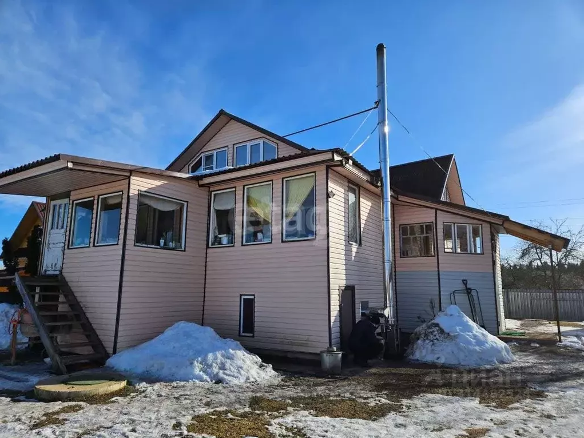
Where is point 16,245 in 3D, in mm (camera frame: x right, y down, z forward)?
(-13475, 1273, 18489)

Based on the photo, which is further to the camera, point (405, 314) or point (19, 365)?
point (405, 314)

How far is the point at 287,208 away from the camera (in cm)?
983

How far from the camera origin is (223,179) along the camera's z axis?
34.8 ft

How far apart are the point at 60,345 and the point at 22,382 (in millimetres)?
1749

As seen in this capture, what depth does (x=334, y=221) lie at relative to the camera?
947cm

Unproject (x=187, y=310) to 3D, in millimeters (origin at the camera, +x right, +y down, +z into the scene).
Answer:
(-2860, 2520, 10373)

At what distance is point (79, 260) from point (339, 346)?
699cm

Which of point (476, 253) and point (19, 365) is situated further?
point (476, 253)

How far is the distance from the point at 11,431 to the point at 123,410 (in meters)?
1.26

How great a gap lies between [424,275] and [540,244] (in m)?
4.06

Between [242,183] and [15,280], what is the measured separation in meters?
6.17

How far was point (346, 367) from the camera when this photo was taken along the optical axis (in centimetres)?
854

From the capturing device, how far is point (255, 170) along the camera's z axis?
994 cm

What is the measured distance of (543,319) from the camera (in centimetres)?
2086

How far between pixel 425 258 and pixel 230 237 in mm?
7444

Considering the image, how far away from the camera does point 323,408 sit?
17.9ft

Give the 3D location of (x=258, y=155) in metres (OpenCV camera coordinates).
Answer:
(-1.13, -2.17, 12.86)

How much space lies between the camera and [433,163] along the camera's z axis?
59.2 feet

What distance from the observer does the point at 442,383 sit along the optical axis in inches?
279

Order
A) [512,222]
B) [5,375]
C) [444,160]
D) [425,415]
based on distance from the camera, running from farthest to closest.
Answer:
[444,160], [512,222], [5,375], [425,415]

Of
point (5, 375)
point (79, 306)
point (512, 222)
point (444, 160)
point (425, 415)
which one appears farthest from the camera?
point (444, 160)
